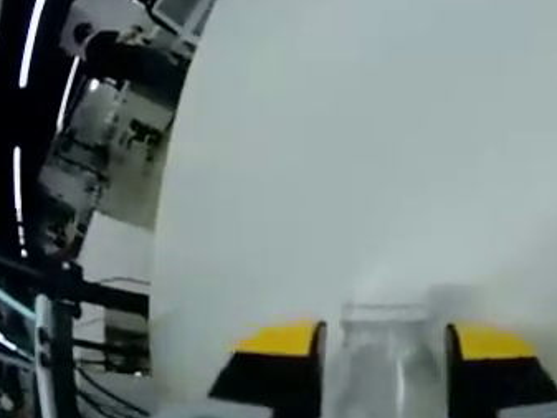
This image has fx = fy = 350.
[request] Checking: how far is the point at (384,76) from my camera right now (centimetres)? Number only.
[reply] 18.8
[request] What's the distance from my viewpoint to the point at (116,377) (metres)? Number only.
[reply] 1.279
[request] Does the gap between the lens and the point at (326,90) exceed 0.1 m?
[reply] Yes.
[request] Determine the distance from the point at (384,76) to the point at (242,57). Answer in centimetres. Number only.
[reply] 27.0
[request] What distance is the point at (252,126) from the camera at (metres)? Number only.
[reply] 0.311
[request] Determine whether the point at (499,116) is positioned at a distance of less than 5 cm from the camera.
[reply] No.
